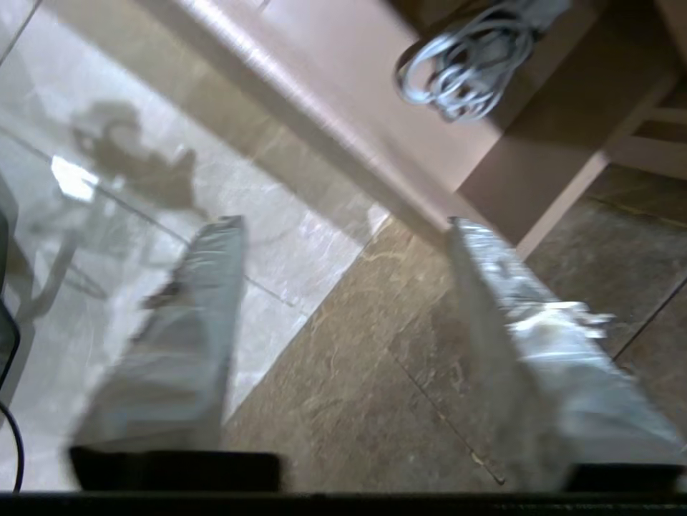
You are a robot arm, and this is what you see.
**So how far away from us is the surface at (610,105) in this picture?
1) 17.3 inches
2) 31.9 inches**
1

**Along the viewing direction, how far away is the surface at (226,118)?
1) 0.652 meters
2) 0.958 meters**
1

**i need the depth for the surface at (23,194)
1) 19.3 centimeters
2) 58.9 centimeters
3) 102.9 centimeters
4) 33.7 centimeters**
2

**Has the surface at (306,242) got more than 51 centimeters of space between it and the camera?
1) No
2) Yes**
2

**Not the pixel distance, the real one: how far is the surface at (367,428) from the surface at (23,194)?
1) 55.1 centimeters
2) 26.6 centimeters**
1

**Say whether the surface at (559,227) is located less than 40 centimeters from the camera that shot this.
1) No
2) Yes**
1

